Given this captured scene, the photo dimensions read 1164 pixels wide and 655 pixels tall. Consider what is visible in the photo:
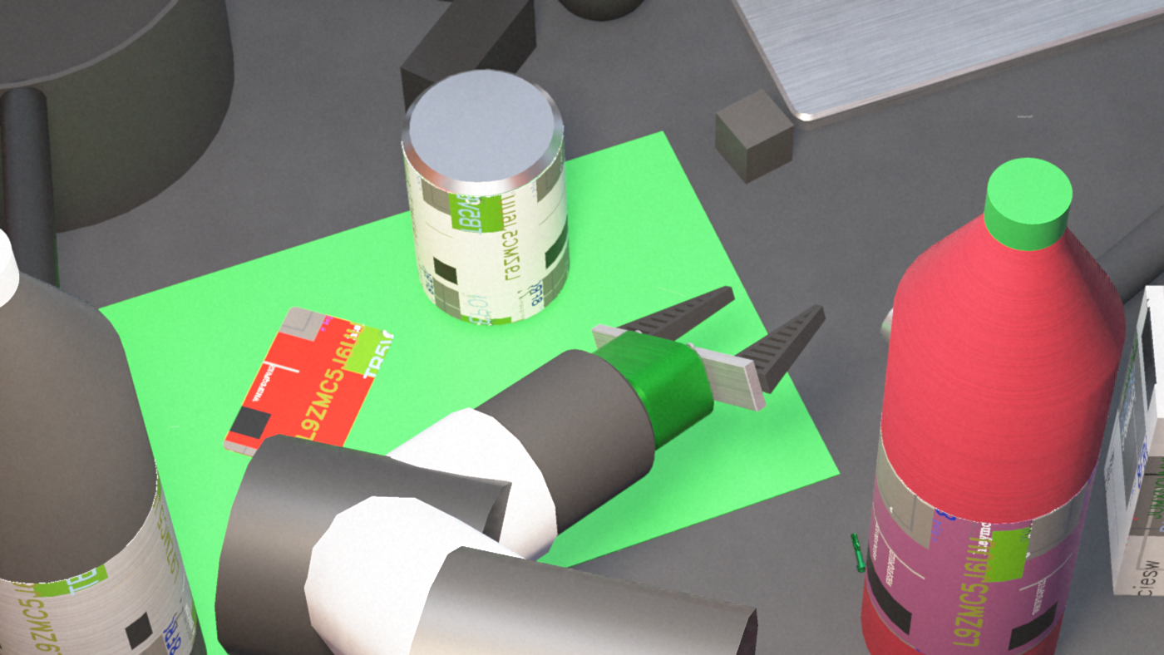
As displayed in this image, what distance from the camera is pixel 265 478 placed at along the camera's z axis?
1.12 metres

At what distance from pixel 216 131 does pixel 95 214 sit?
7.9 centimetres

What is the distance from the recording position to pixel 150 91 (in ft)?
4.50

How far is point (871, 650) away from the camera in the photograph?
126.6cm

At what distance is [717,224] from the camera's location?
1.41 m

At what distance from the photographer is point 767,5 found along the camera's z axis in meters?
1.48

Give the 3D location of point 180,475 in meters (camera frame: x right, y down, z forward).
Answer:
(-0.186, 0.069, 1.333)

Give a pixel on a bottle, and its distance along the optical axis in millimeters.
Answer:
(990, 428), 1073 millimeters

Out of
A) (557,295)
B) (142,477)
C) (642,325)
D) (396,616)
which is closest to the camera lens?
(396,616)

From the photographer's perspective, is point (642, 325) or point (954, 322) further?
point (642, 325)

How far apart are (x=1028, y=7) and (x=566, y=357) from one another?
402 millimetres

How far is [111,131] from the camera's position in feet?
4.50

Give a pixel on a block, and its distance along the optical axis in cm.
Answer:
(754, 136), 140.6 cm

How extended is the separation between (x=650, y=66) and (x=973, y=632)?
398 millimetres

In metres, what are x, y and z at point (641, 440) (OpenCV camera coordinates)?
(0.025, 0.047, 1.185)

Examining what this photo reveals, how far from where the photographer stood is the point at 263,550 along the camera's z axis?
1107 mm

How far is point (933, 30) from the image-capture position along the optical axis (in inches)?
57.61

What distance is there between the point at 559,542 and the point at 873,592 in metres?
0.15
